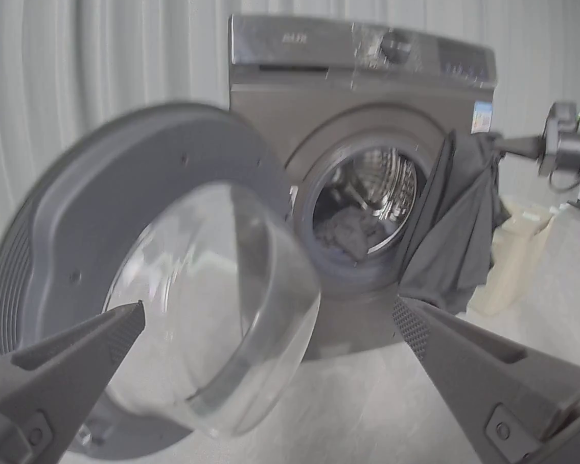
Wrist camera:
### how far the spot at pixel (61, 72) from the spot at pixel (327, 203)
In inches, please. Round it. Just the number.
42

### is the spot at pixel (417, 383) more distant from the lens than the spot at pixel (219, 203)
(yes/no)
Yes

### I'd like the distance from the camera to the spot at pixel (61, 72). In inches, please. Round it. Just the number.
24

### the camera and the spot at pixel (375, 245) more than 10 in apart? (yes/no)
Yes

### From where this photo was taken, how far away is the spot at pixel (385, 27) in inches? Round it. Just the number.
15

### Say the depth of the spot at pixel (327, 203). In inches, please. Round it. Just the number.
34

